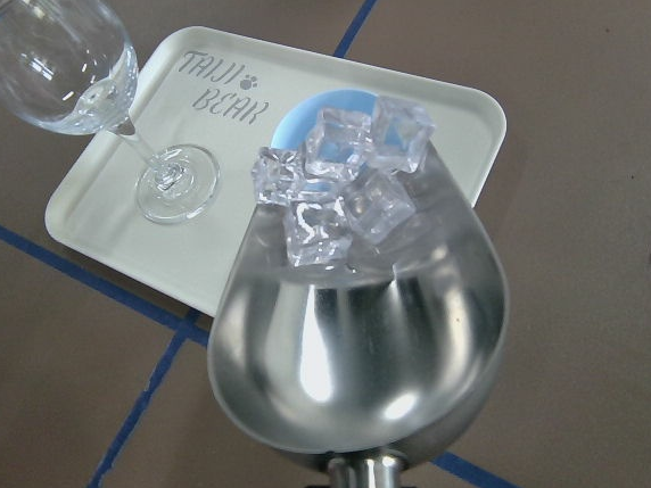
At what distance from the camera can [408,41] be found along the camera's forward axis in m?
0.420

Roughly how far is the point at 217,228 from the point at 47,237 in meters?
0.149

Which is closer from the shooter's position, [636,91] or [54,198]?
[636,91]

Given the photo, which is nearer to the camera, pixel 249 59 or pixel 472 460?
pixel 472 460

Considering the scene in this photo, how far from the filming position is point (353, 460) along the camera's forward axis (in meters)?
0.139

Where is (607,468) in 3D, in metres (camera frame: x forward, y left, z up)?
(0.277, -0.146, -0.117)

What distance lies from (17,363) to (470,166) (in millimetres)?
351

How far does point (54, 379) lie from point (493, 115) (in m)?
0.358

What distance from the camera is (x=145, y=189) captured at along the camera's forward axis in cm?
41.2

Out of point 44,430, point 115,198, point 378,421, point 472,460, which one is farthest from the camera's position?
point 115,198

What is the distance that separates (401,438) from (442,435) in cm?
1.4

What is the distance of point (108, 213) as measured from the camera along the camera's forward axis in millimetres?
413

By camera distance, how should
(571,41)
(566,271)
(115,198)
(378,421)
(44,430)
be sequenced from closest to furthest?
(378,421)
(566,271)
(44,430)
(571,41)
(115,198)

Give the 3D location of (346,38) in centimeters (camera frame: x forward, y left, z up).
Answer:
(43.6, -1.8, 17.2)

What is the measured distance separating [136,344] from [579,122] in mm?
340

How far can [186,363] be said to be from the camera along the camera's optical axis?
0.350m

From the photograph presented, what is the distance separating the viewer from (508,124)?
0.370 meters

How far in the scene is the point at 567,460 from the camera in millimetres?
282

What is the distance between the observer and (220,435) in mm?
327

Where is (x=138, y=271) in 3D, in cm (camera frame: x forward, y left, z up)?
(38.3, 13.7, -2.0)

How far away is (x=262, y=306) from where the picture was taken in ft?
0.571

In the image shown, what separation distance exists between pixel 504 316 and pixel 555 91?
0.863 feet

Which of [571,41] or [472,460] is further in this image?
[571,41]
